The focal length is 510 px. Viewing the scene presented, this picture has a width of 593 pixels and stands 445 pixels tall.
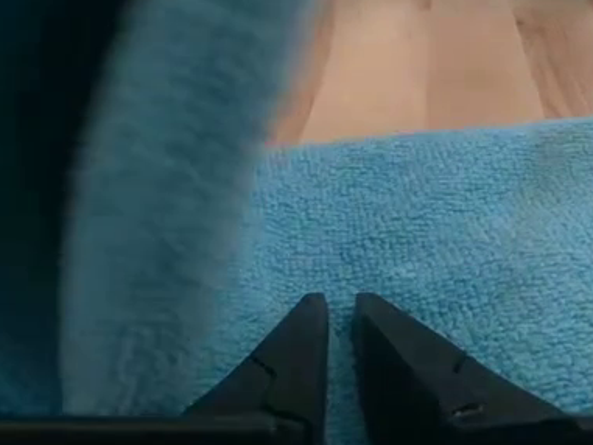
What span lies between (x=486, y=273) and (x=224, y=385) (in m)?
0.067

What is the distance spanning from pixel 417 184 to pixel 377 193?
0.035 ft

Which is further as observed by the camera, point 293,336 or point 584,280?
point 584,280

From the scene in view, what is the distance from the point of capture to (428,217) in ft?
0.397

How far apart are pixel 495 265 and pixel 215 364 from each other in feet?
0.206

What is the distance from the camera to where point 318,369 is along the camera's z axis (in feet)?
0.242

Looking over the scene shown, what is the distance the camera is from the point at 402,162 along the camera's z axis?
0.135 metres

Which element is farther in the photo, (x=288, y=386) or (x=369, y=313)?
(x=369, y=313)

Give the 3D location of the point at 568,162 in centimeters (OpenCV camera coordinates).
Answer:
(7.1, -1.6, 13.3)

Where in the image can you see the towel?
(150, 176)

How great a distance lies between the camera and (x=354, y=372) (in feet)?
0.322

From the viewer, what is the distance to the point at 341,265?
11.5 centimetres

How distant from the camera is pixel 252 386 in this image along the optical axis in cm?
6.5

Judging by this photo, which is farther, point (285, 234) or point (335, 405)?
point (285, 234)

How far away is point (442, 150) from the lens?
137mm

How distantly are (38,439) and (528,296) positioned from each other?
98 mm

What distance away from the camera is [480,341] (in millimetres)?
102

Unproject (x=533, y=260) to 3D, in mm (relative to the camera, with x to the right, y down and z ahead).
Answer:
(52, 8, 111)
